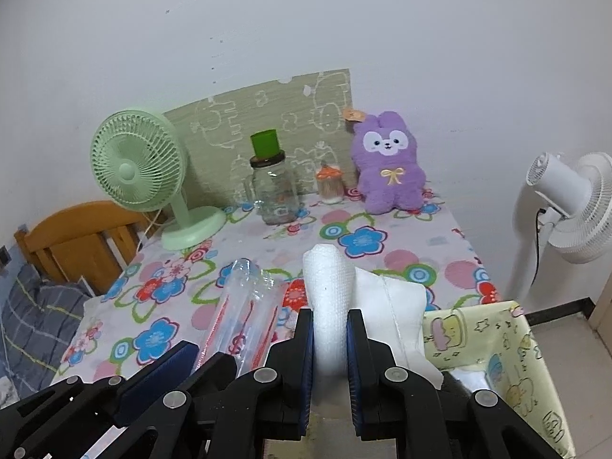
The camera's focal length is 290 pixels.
1. Left or right: which direction should I push the white floor fan at (578, 203) to close its gap with the photo's centre line?
Left.
2. Of the purple plush rabbit at (388, 162) or the white floor fan at (578, 203), which one would someone be wrong to call the one on the left in this photo?
The white floor fan.
3. Is the left half of the image free of the part of the open yellow fabric box at (510, 346)?
Yes.
